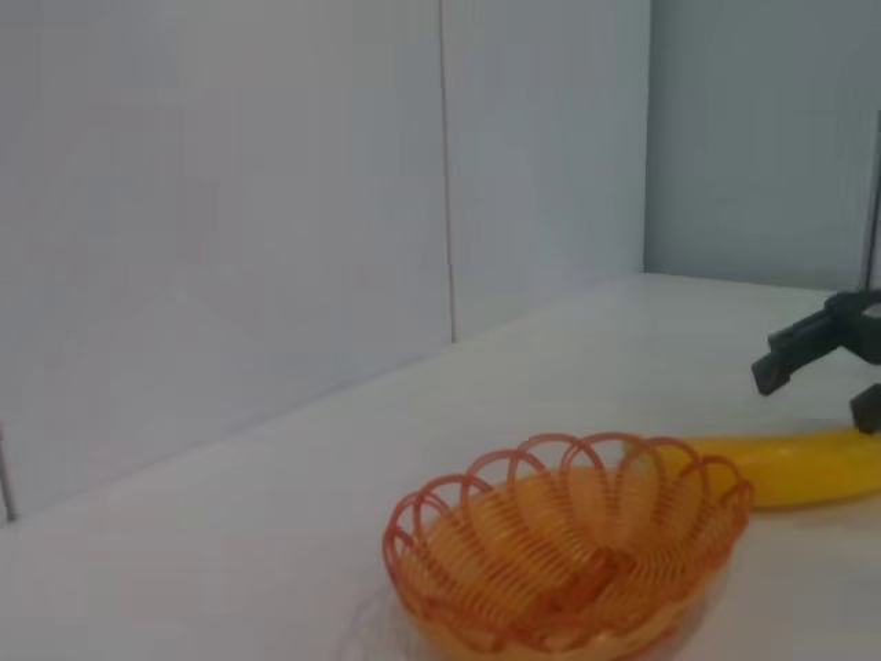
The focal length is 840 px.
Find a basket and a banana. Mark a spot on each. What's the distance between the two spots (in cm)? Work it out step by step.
Basket: at (573, 551), depth ≈ 38.8 cm
Banana: at (790, 468), depth ≈ 44.2 cm
Gap across the image ≈ 12.6 cm
Depth gap = 44.2 - 38.8 = 5.4 cm
Distance = sqrt(gap across the image^2 + depth gap^2) = sqrt(12.6^2 + 5.4^2) = 13.7 cm
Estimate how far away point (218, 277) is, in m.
0.544
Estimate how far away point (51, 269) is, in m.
0.460
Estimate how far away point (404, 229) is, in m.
0.673
